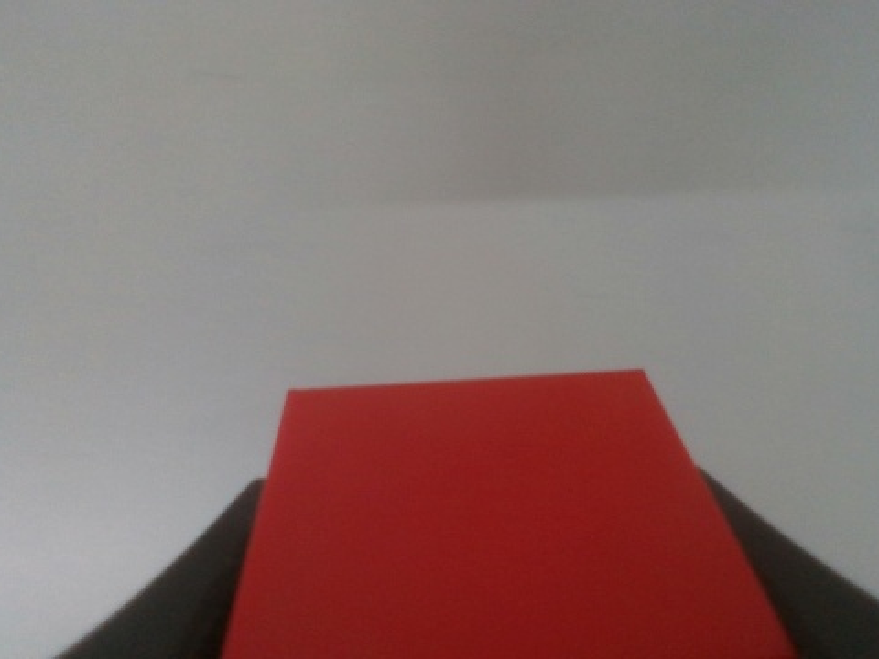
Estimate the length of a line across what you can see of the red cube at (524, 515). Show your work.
Physical span ≈ 5.6 cm
Opposite edges: (257, 515), (722, 515)
Span in the image = 722 − 257 = 465 px
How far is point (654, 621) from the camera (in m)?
0.079
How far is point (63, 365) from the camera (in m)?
0.176
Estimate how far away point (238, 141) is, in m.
0.159
